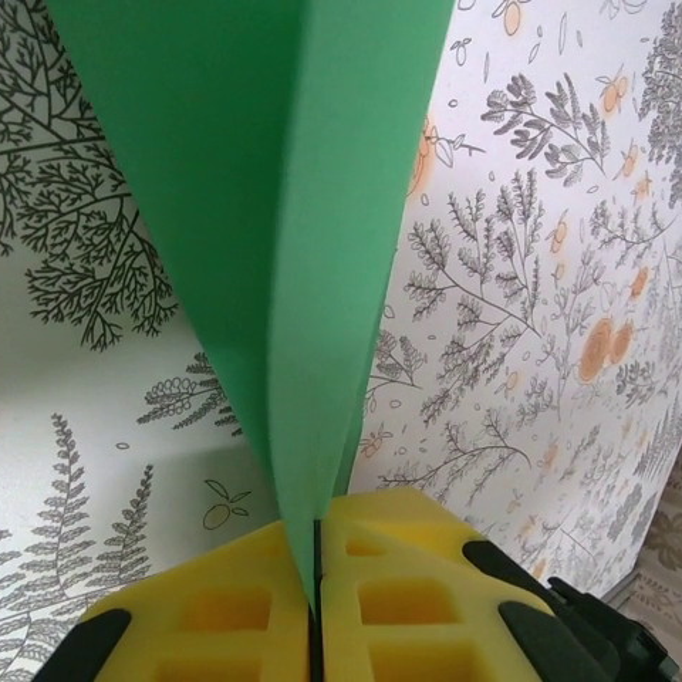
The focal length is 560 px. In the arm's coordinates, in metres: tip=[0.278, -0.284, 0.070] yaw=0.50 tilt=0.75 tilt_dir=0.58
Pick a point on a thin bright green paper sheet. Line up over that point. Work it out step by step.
Thin bright green paper sheet: at (262, 120)
Where the gripper would land: (153, 422)
Error right in the image: about 0.009 m
Error up in the image: about 0.067 m
Image right, in the arm's axes = (cos(yaw), sin(yaw)) = (cos(0.50), sin(0.50)) = (0.878, 0.479)
Image up, in the arm's axes = (-sin(yaw), cos(yaw)) = (-0.479, 0.878)
Move = error right * image right + error up * image up = 0.009 * (0.878, 0.479) + 0.067 * (-0.479, 0.878) = (-0.024, 0.063) m
New position = tip + move = (0.278, -0.284) + (-0.024, 0.063) = (0.254, -0.221) m
Distance to move = sqrt((-0.024)^2 + 0.063^2) = 0.067 m
Lined up to begin with (within 0.02 m)? 0.067 >= 0.02, so no
